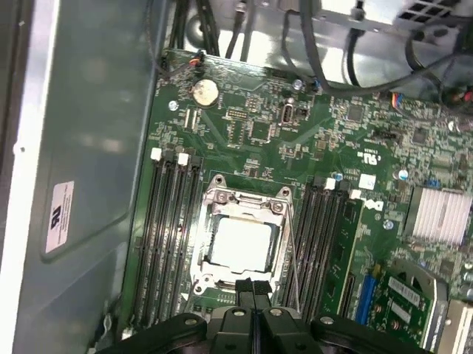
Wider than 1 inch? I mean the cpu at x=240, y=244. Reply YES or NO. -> YES
